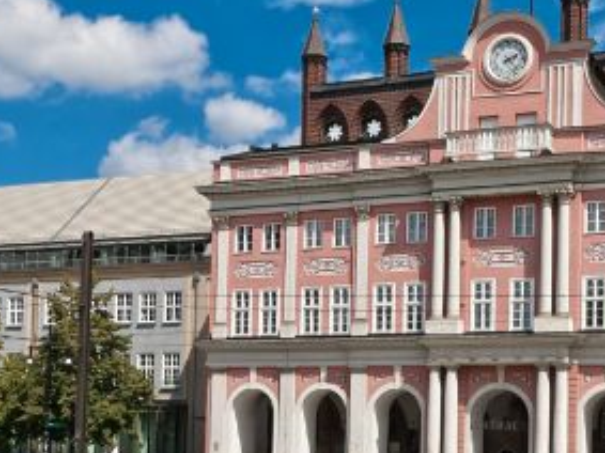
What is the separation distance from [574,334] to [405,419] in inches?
500

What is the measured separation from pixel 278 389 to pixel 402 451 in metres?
5.94

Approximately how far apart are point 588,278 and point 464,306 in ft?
16.8

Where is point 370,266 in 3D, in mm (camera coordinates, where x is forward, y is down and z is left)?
(70631, 1588, -2760)

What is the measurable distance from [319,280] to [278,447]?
6.97m

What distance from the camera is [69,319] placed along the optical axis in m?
77.3

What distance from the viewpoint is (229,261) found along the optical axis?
75.0m

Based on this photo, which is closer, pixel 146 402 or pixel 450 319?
pixel 450 319

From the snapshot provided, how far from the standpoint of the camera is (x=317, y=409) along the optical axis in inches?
2937

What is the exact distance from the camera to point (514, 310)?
66504mm

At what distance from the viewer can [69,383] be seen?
76367 mm

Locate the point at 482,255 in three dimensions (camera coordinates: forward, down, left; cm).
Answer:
(6757, 112, -693)

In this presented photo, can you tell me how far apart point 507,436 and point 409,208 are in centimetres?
997

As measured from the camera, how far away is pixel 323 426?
7616cm

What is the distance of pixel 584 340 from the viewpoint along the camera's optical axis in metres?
63.9

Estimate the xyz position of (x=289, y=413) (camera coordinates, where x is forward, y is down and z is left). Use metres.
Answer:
(71.93, 7.61, 0.50)

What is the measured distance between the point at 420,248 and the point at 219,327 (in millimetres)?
10302

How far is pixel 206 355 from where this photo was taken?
76.6m

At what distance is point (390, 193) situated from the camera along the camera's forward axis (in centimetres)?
7042

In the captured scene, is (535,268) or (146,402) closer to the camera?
(535,268)
